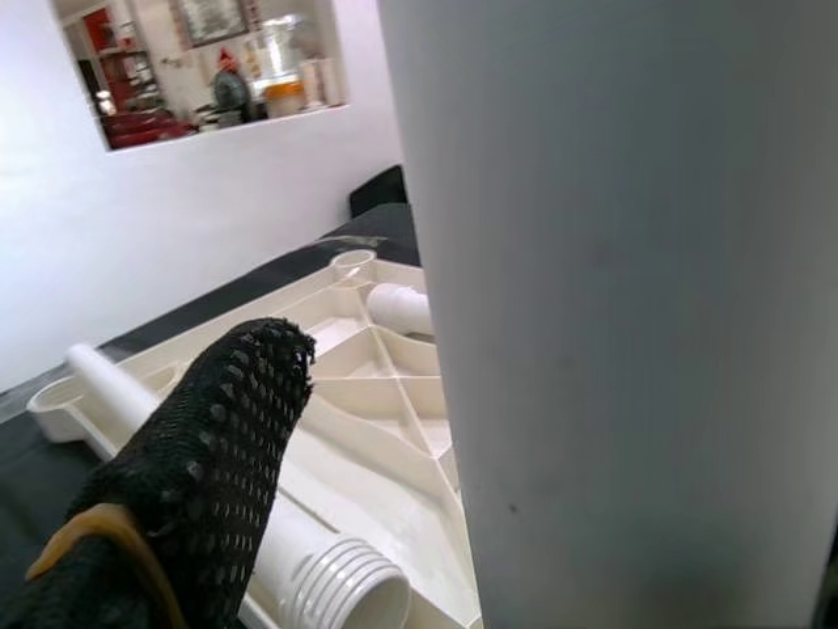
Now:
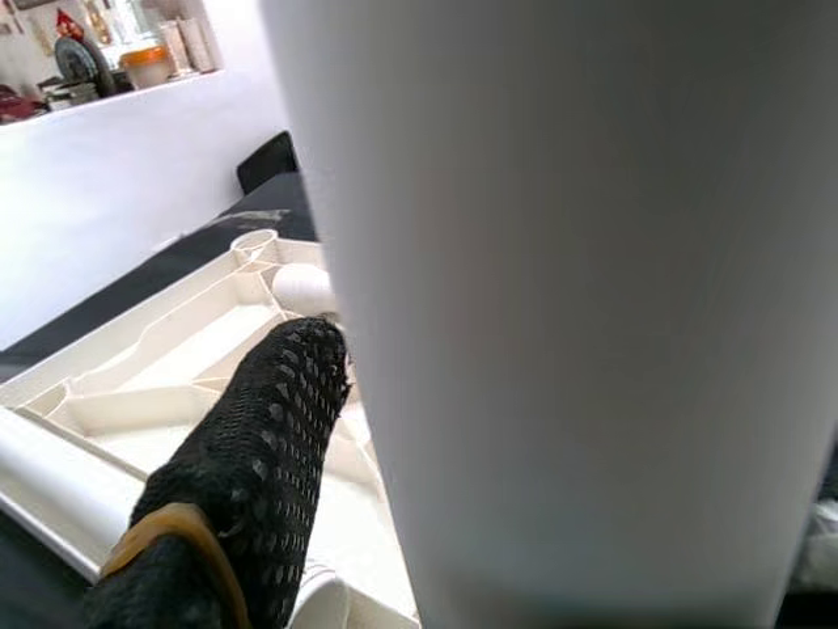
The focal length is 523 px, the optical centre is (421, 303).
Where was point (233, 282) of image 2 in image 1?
[330, 295]
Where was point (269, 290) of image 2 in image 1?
[362, 305]
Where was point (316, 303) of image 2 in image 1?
[408, 322]
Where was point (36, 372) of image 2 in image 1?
[150, 354]
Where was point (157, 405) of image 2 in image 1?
hidden
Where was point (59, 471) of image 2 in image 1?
hidden
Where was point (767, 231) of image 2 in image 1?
out of view
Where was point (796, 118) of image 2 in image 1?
out of view
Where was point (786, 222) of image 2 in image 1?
out of view
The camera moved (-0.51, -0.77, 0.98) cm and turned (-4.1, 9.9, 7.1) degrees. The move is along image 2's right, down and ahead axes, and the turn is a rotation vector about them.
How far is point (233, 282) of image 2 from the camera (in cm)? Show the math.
In image 1: (330, 295)
Lens distortion: small
Corrected for the turn = (330, 295) rotated by (4.1, -9.9, -7.1) degrees = (230, 274)
Shift in y = 274 - 282 = -8 px, too small to triangulate
Estimated depth ≈ 45.5 cm
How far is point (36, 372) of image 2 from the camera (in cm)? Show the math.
In image 1: (150, 354)
Lens distortion: small
Corrected for the turn = (150, 354) rotated by (4.1, -9.9, -7.1) degrees = (33, 363)
Shift in y = 363 - 372 = -9 px, too small to triangulate
Estimated depth ≈ 36.6 cm
